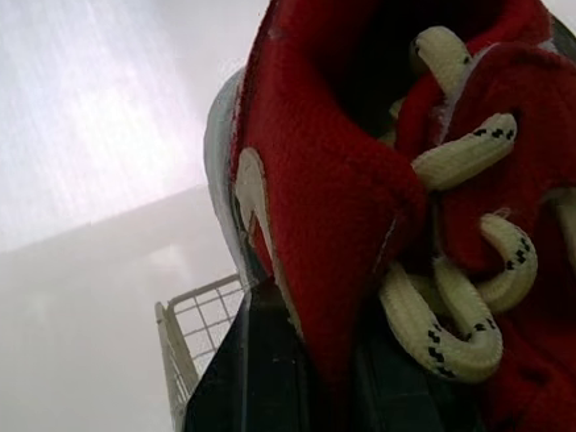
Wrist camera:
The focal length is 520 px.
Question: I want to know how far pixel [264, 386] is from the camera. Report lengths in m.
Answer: 0.062 m.

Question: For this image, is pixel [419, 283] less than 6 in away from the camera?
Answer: Yep.

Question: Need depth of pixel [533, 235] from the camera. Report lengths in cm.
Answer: 8.2 cm.

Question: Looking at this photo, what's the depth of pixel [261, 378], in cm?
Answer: 6.3 cm.

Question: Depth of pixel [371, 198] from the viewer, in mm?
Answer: 67 mm.

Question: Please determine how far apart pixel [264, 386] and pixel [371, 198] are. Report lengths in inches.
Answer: 1.1 in.

